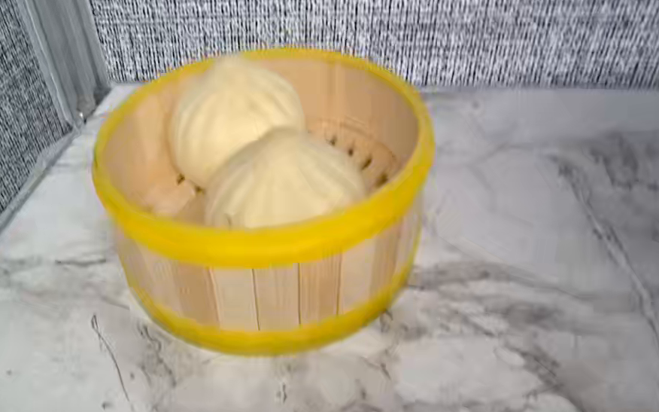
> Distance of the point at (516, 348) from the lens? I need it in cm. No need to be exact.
23
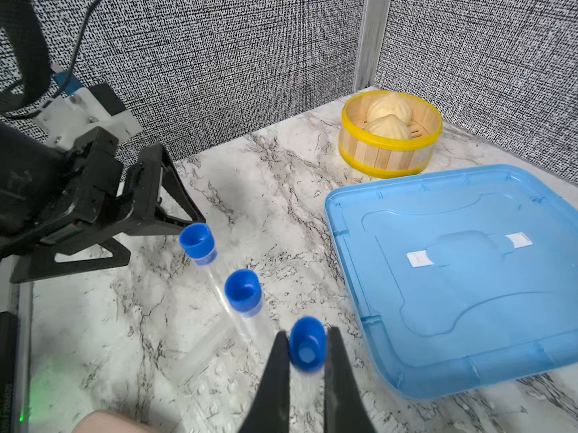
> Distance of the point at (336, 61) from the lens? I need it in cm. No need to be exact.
59
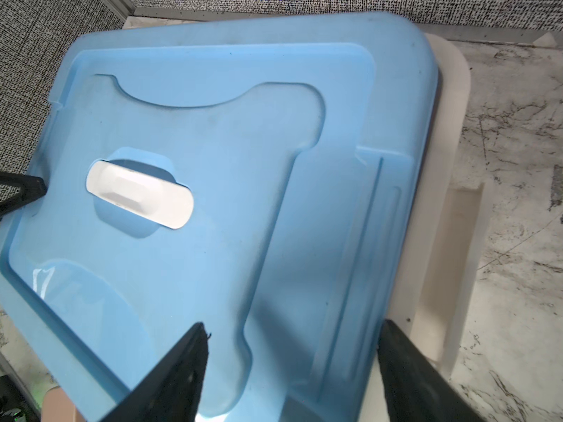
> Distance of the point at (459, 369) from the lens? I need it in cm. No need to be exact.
23
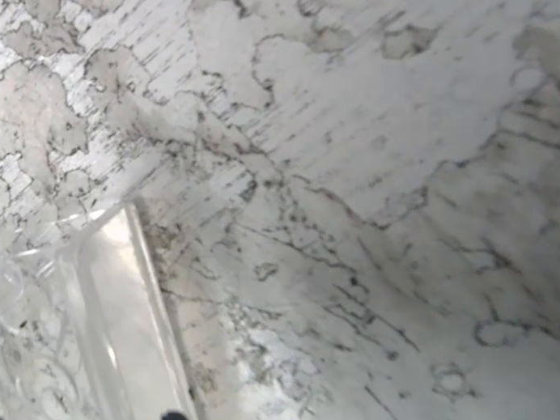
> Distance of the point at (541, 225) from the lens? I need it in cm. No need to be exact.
13
